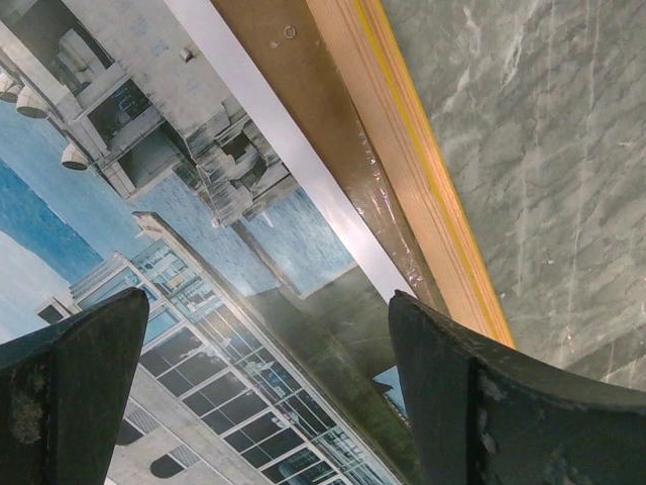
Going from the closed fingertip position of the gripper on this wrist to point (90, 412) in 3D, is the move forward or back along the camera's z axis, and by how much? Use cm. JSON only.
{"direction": "back", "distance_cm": 4.7}

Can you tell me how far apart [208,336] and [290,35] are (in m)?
0.15

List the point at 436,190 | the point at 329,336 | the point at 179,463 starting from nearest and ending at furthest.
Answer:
the point at 436,190 → the point at 329,336 → the point at 179,463

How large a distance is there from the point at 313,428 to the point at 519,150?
0.609 ft

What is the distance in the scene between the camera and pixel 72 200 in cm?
18.5

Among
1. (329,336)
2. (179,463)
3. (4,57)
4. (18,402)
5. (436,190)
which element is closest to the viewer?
(18,402)

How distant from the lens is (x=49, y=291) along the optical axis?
0.657 feet

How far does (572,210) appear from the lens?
22.6 centimetres

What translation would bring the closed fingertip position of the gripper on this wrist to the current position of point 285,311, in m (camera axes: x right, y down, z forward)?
(0.000, 0.017, 0.073)

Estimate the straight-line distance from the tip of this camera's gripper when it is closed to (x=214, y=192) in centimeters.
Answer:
6.7

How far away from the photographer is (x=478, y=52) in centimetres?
19.0

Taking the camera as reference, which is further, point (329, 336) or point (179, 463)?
point (179, 463)

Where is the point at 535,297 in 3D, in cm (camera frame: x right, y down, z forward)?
(11.4, 3.0, 24.4)

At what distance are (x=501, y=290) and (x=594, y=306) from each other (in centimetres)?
5.7

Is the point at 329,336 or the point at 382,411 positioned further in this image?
the point at 382,411

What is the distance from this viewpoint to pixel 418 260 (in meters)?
0.22

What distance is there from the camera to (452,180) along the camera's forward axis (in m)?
0.21

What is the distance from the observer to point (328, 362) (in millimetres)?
237

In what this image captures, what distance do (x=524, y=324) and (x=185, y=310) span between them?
18.5 cm

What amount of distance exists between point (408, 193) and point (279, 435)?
0.520 feet

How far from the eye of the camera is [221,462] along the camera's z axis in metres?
0.26

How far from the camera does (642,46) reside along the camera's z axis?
0.20 meters

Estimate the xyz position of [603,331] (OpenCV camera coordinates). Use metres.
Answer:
(0.158, 0.051, 0.260)

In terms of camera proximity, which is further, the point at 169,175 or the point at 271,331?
the point at 271,331

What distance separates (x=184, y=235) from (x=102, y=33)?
0.291ft

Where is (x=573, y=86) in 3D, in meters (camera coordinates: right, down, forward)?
(0.110, -0.069, 0.202)

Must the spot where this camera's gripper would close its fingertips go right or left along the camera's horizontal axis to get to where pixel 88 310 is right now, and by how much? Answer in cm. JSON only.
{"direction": "left", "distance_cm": 4.4}
